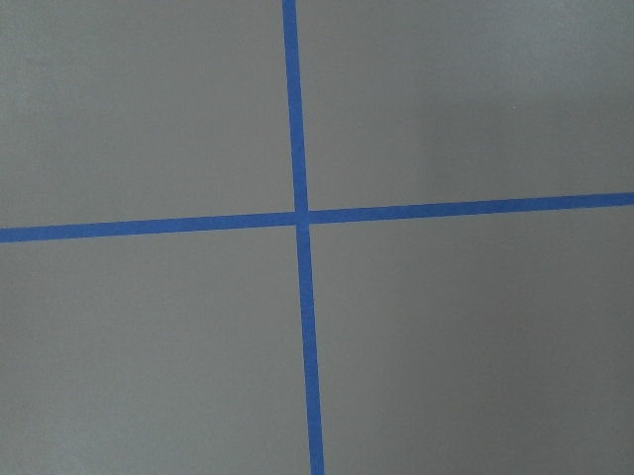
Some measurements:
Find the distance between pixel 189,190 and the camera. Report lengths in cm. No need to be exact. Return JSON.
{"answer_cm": 34}
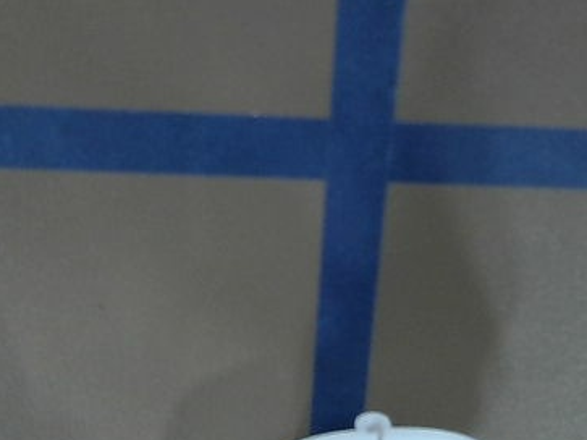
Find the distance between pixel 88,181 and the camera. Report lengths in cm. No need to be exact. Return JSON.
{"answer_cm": 12}
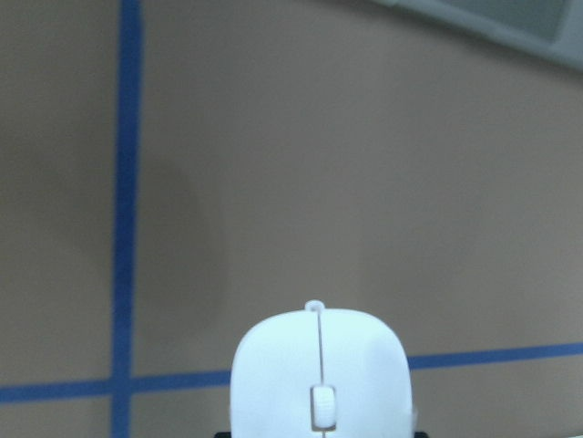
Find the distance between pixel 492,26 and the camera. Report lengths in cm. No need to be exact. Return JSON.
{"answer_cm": 23}
